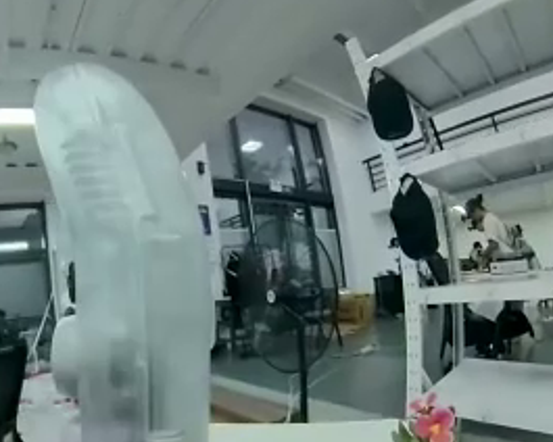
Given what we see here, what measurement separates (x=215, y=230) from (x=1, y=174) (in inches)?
115.81

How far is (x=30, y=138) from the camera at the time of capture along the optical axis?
8.120 feet

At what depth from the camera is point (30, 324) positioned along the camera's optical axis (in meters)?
2.655

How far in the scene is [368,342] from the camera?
395.5cm

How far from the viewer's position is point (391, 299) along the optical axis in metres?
6.376

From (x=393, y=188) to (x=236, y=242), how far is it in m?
4.080

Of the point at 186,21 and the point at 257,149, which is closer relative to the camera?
the point at 186,21

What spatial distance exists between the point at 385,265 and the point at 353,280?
1.045m

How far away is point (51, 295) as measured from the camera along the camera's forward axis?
2.930 m

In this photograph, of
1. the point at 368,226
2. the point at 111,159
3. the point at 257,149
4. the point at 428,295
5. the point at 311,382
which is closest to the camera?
the point at 111,159

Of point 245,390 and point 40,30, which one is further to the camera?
point 245,390

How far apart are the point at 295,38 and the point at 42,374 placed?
385.7 centimetres

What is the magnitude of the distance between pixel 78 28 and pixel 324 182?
20.401 feet

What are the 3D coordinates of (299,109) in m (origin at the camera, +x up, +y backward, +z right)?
(2.365, -7.135, 0.551)

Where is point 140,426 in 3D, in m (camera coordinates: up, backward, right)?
(-0.045, -0.055, -0.028)

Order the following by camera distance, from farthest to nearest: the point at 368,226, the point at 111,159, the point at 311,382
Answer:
the point at 368,226 → the point at 311,382 → the point at 111,159

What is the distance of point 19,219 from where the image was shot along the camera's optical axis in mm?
2935

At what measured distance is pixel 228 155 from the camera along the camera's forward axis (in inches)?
224.05

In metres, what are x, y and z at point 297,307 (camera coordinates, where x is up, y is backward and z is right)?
(-0.417, -1.569, 0.115)

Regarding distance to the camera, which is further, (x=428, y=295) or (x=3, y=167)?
(x=3, y=167)

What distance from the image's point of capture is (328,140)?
7.539 metres

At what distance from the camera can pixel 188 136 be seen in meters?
3.101

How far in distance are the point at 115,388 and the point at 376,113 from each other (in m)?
1.236
